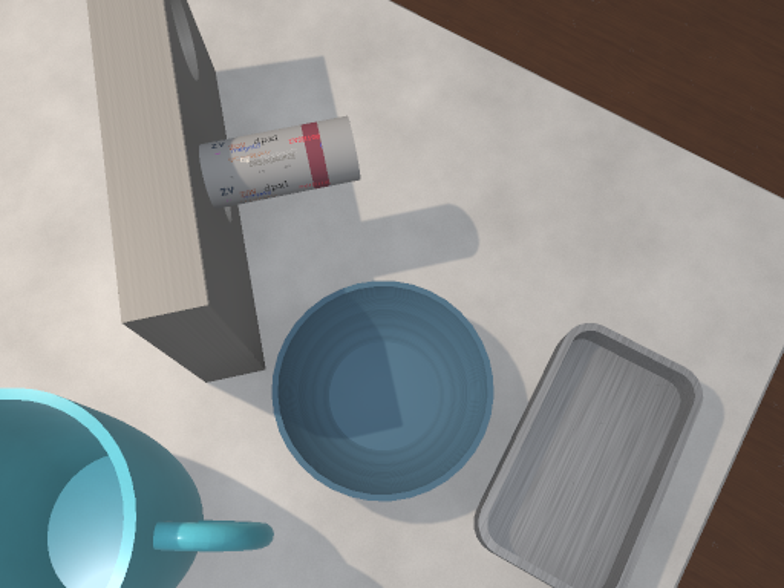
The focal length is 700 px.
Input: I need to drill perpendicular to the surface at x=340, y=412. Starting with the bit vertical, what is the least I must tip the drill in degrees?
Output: 1
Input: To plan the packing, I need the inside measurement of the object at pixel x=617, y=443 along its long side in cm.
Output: 11.6
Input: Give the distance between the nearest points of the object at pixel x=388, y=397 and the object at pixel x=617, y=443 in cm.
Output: 1.7
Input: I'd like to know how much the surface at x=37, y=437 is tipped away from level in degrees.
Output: 87
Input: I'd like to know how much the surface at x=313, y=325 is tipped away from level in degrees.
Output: 61
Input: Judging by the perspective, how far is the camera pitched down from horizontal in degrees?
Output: 72
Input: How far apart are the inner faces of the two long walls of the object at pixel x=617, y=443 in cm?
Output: 6.5
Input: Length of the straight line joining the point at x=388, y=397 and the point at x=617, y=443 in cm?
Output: 11.9
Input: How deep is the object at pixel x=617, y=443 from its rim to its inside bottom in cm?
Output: 1.8
